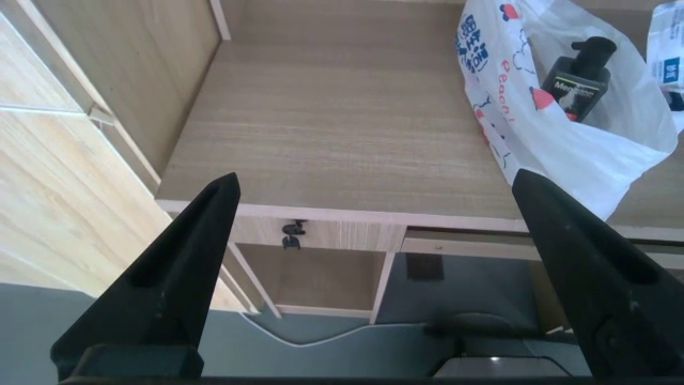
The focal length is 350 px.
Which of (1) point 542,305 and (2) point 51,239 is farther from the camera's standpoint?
(1) point 542,305

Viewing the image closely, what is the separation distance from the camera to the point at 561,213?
0.103m

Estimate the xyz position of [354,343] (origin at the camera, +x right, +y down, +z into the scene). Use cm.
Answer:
(4.5, 38.4, 96.8)

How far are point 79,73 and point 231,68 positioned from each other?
0.247 metres

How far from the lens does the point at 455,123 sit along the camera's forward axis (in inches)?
18.99

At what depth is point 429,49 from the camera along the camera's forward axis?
22.53 inches

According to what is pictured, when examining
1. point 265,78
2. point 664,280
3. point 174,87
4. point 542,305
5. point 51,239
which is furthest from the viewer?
point 542,305

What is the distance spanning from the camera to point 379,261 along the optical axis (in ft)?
2.270

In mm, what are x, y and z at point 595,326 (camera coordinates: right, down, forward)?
(63, 30, 87)

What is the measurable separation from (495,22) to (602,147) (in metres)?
0.196

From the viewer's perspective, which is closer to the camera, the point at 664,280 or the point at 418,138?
the point at 664,280

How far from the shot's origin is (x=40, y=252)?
0.708m

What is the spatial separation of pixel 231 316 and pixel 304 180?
71.6 cm

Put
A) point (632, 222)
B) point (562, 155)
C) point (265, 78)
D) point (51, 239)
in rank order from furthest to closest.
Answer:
point (51, 239) > point (265, 78) > point (632, 222) > point (562, 155)

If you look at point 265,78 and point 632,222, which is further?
point 265,78

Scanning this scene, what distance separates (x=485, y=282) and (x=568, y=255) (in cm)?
105.1

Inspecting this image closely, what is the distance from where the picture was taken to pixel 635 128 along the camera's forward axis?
38.2cm

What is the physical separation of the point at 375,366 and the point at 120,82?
0.863 metres

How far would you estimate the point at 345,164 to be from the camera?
444 millimetres

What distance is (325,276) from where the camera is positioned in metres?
0.940

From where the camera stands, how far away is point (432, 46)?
57.8 centimetres

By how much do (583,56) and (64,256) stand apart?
0.906 m

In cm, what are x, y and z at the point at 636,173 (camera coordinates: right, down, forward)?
(28.0, -2.7, 33.1)
